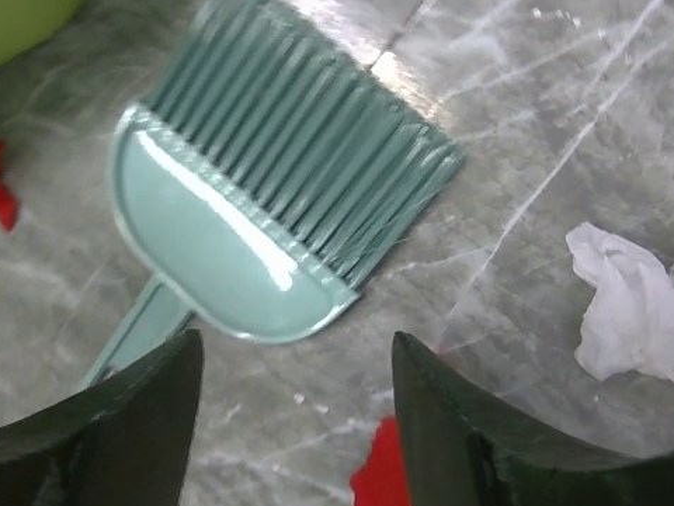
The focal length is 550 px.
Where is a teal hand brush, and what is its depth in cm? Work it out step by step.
Pixel: (271, 170)
Edges: (117, 140), (339, 314)
Apparent size = √((339 − 117)² + (314 − 140)²) = 282 px
Real size ≈ 12.0 cm
Depth = focal length × real size ÷ apparent size = 550 × 12.0 ÷ 282 = 23.4 cm
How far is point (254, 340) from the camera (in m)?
0.23
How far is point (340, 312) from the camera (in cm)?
21.4
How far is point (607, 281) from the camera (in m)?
0.18
